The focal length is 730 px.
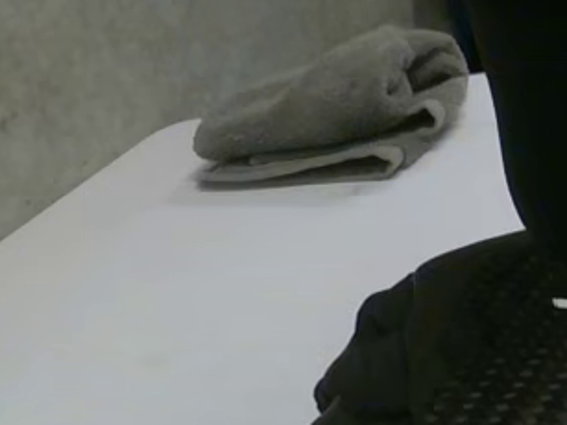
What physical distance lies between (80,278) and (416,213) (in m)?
0.270

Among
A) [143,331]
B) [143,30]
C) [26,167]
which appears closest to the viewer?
[143,331]

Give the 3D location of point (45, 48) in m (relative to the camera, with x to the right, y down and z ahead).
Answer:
(-0.272, -0.187, 0.794)

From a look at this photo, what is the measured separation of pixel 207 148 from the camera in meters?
0.663

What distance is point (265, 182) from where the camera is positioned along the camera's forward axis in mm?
642

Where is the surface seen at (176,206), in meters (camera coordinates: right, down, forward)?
(-0.099, -0.006, 0.661)

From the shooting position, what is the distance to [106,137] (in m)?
0.873

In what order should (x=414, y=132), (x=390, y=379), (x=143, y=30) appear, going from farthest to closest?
(x=143, y=30), (x=414, y=132), (x=390, y=379)

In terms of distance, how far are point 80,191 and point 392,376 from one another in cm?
67.8

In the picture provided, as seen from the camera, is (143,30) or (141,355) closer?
(141,355)

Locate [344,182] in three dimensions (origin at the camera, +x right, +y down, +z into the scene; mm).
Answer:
(47, -25, 591)

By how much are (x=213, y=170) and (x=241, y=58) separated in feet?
1.598

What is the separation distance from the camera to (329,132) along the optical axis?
1.958ft

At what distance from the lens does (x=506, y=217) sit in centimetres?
47.2

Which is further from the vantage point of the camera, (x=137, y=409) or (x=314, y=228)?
(x=314, y=228)

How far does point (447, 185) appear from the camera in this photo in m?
0.532

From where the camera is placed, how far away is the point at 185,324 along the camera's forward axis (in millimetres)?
463

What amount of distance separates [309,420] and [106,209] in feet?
1.388

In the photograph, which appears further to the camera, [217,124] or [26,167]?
[26,167]

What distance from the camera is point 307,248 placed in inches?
20.04

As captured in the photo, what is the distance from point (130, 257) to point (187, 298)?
113 mm

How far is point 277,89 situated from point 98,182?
276 mm

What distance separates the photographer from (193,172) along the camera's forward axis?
728 mm
